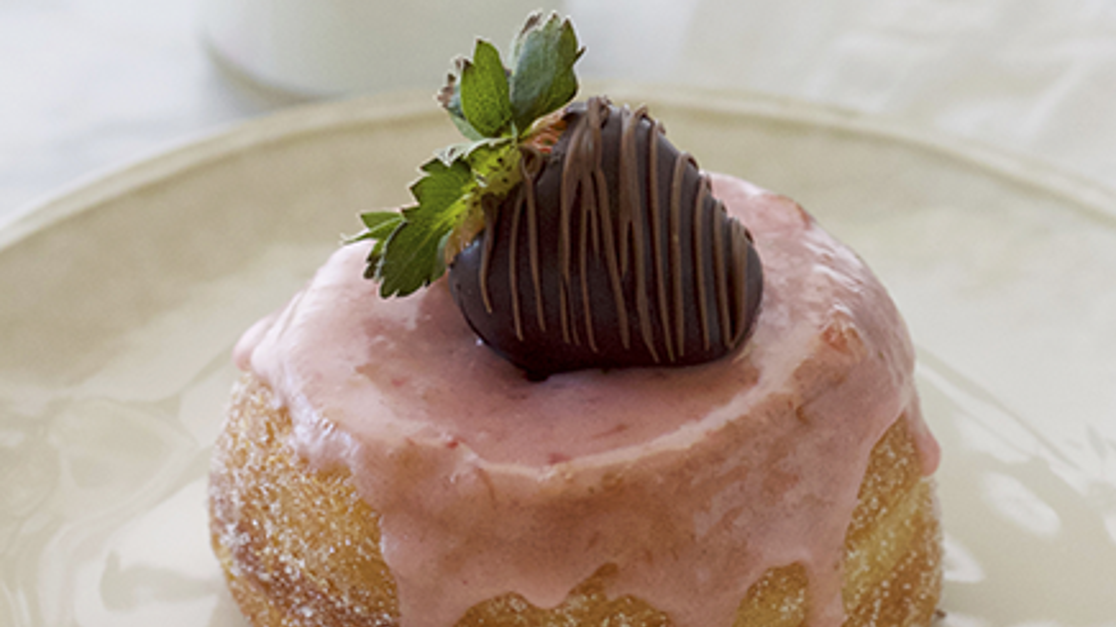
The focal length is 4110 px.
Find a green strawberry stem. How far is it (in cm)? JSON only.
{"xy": [482, 152], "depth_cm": 50.7}
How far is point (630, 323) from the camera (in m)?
0.503
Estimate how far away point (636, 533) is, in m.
0.499
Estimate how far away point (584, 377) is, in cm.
50.9
